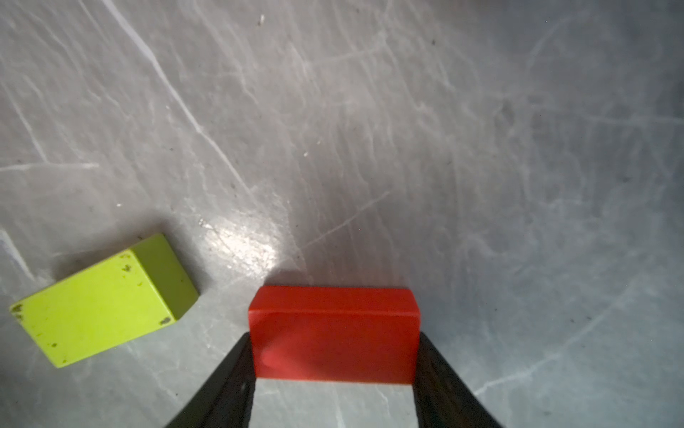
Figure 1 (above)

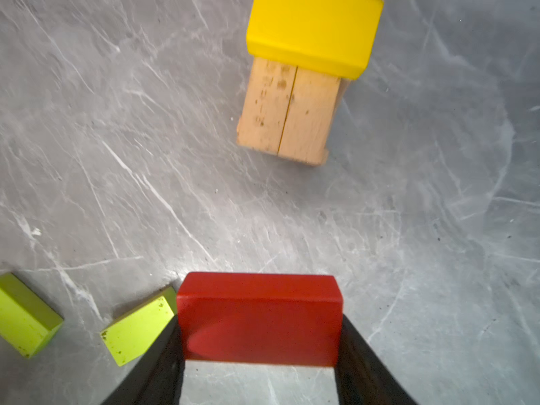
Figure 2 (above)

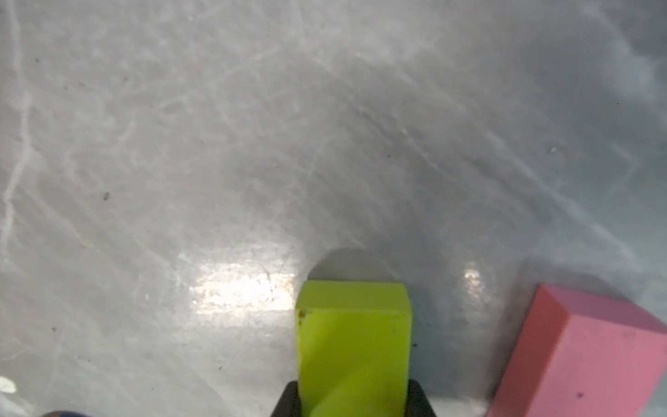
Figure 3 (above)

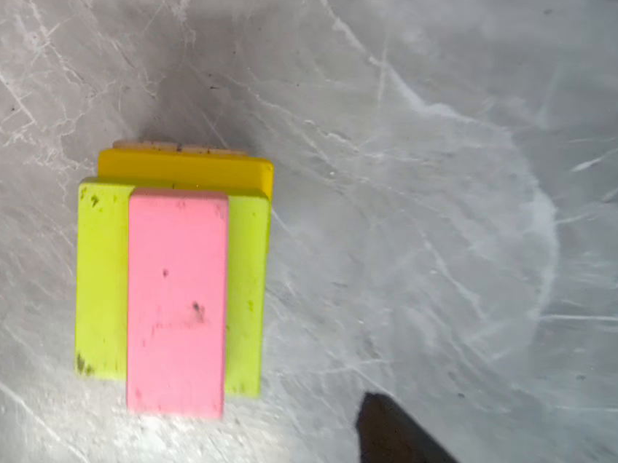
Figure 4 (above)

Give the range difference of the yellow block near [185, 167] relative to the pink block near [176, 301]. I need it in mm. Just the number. 23
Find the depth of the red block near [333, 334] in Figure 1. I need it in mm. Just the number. 85
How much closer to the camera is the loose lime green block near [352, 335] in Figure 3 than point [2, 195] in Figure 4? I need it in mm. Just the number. 128
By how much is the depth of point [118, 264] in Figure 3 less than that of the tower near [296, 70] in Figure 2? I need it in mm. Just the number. 21
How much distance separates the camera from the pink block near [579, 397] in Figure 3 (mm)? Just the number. 74
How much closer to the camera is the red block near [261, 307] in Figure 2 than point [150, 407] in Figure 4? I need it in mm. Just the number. 61
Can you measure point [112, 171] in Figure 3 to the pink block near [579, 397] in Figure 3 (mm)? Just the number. 138
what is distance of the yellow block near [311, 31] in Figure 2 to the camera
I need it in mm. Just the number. 106
